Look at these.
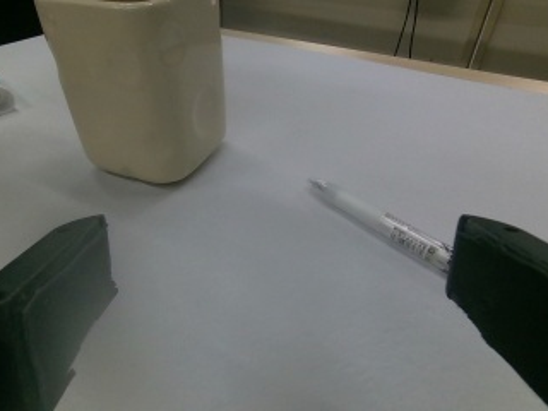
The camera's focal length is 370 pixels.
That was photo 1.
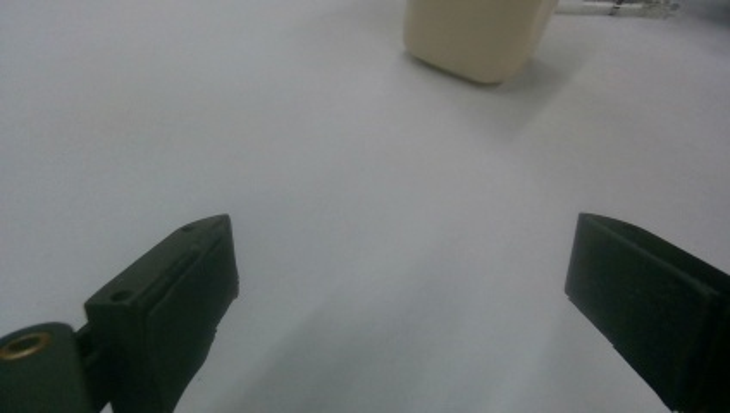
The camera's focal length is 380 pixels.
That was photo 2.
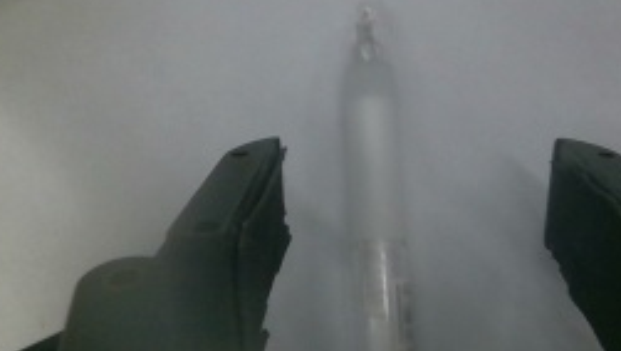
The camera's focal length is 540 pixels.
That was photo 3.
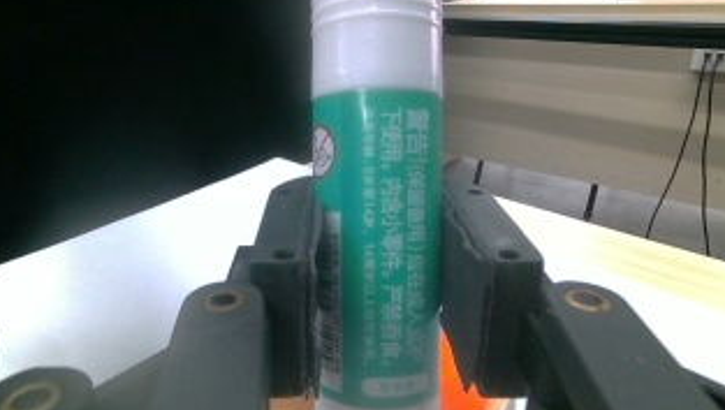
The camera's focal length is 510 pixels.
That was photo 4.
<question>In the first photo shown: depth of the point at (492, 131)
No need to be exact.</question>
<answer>Maybe 299 millimeters.</answer>
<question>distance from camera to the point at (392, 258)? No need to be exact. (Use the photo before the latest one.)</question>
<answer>116 millimeters, roughly.</answer>
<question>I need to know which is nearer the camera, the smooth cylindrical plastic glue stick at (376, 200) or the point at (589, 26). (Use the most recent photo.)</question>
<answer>The smooth cylindrical plastic glue stick at (376, 200) is the nearer one.</answer>
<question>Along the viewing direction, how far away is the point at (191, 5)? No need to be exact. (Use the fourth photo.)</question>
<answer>The depth is 1136 millimeters.</answer>
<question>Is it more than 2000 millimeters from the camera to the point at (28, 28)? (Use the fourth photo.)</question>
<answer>No</answer>
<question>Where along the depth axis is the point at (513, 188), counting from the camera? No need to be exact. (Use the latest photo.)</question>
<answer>About 2011 millimeters.</answer>
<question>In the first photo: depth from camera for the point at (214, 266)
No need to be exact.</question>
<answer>184 millimeters.</answer>
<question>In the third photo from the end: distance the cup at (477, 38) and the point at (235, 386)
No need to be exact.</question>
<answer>My estimate is 214 millimeters.</answer>
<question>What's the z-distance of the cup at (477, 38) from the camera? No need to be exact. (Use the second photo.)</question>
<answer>Around 218 millimeters.</answer>
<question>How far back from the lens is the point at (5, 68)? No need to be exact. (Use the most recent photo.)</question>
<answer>903 millimeters.</answer>
